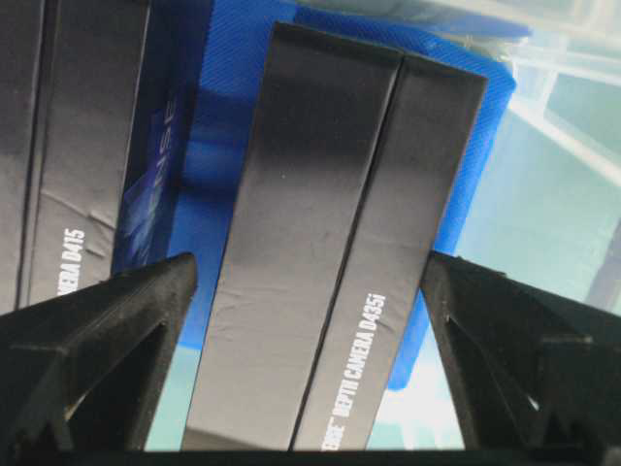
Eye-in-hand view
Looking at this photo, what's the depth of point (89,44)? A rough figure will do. Its depth is about 15 centimetres.
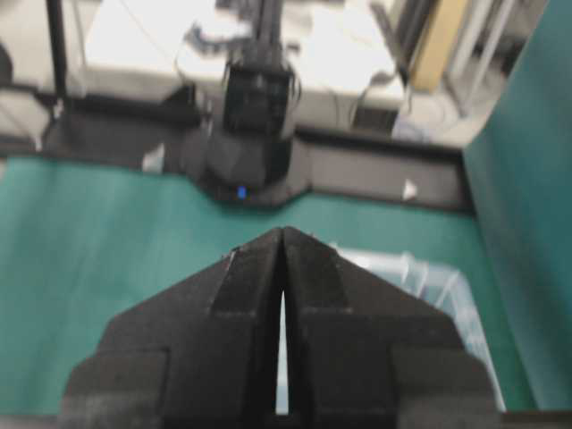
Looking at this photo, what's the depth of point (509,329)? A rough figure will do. Its depth is about 76 centimetres.
